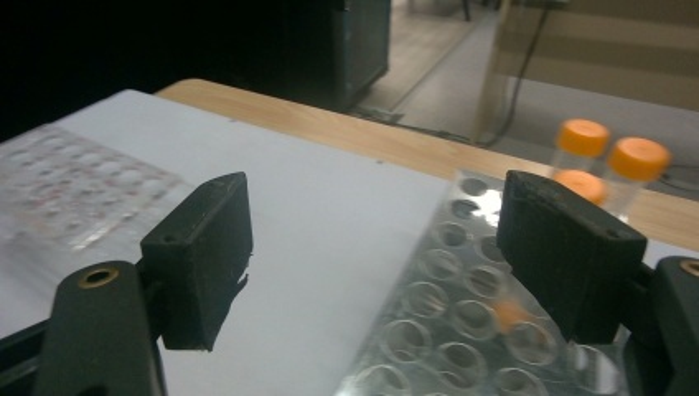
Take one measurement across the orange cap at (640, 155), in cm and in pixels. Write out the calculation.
Actual size: about 2.1 cm
Opposite edges: (631, 179), (647, 139)
Apparent size = sqrt((647 - 631)^2 + (179 - 139)^2) = 43 px
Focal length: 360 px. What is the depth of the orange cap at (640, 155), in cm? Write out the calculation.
Distance from the camera = focal length * actual size / apparent size = 360 * 2.1 / 43 = 17.6 cm
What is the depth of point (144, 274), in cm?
6.9
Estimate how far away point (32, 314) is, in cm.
25.0
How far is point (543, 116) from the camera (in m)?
1.803
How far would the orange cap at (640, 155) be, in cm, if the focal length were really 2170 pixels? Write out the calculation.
Distance from the camera = focal length * actual size / apparent size = 2170 * 2.1 / 43 = 106.0 cm
